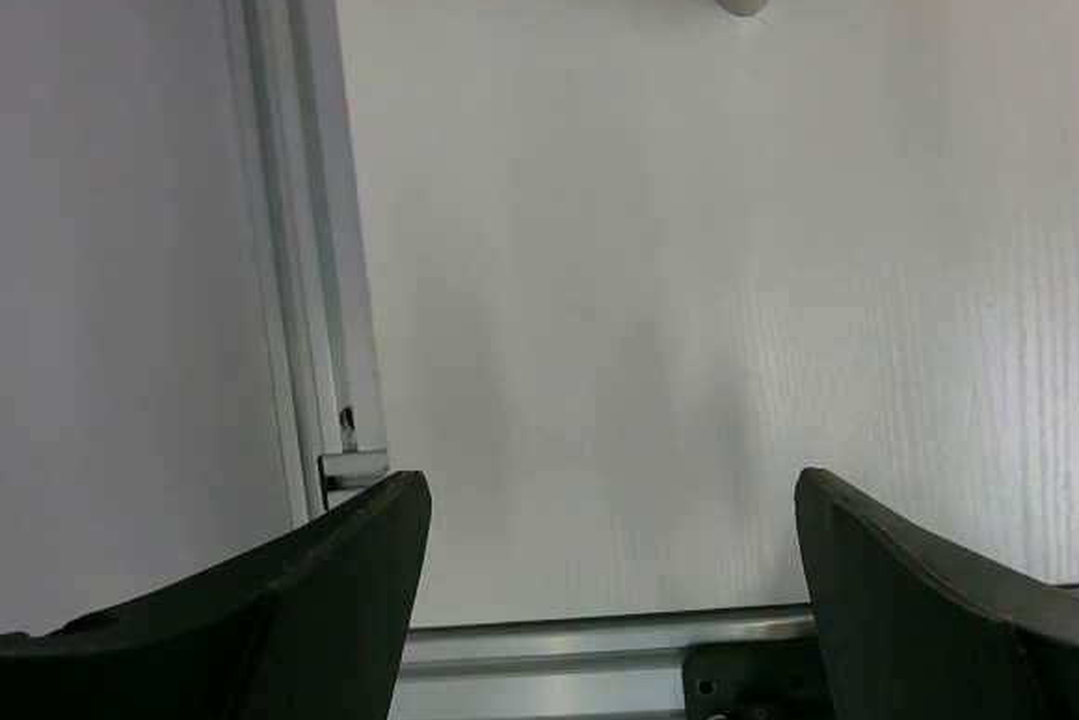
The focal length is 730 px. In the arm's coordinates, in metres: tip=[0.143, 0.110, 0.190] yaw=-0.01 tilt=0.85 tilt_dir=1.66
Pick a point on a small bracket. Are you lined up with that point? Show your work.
Small bracket: at (767, 685)
Going straight down, the gripper lands at: (663, 427)
Offset right in the image ≈ 0.046 m
Offset up in the image ≈ -0.117 m
Image right, in the arm's axes = (cos(yaw), sin(yaw)) = (cos(-0.01), sin(-0.01)) = (1.000, -0.010)
Image up, in the arm's axes = (-sin(yaw), cos(yaw)) = (0.010, 1.000)
Move = offset right × image right + offset up × image up = 0.046 × (1.000, -0.010) + (-0.117) × (0.010, 1.000) = (0.045, -0.117) m
New position = tip + move = (0.143, 0.110) + (0.045, -0.117) = (0.188, -0.007) m
Length of the move = √(0.045² + (-0.117)²) = 0.125 m
Lined up (within 0.02 m)? 0.125 ≥ 0.02, so no
